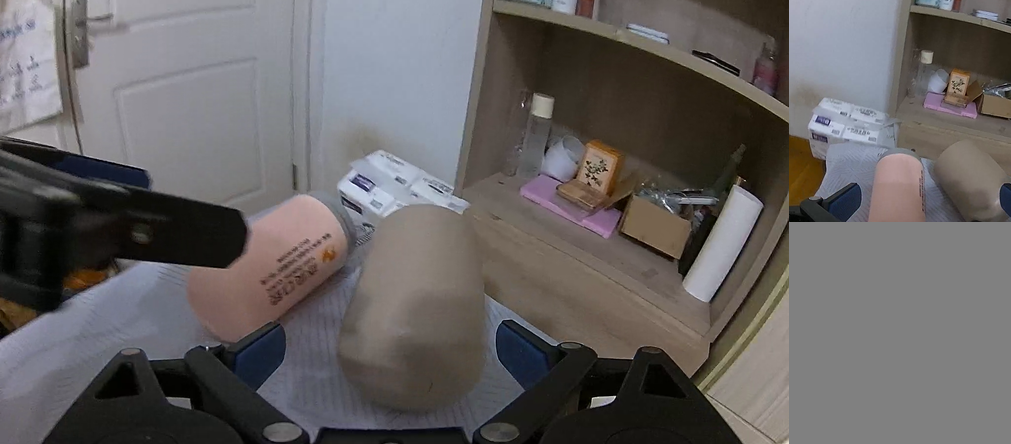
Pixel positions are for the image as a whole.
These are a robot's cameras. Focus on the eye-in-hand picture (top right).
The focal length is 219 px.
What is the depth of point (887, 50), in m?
0.88
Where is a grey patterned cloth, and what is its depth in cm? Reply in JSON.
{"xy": [851, 164], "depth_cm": 31.0}
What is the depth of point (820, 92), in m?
1.03
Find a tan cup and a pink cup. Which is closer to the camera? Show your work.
Tan cup: at (970, 184), depth ≈ 24.0 cm
Pink cup: at (898, 199), depth ≈ 20.6 cm
Compare the depths: 20.6 < 24.0
Closer to the camera: pink cup
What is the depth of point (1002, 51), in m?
0.75
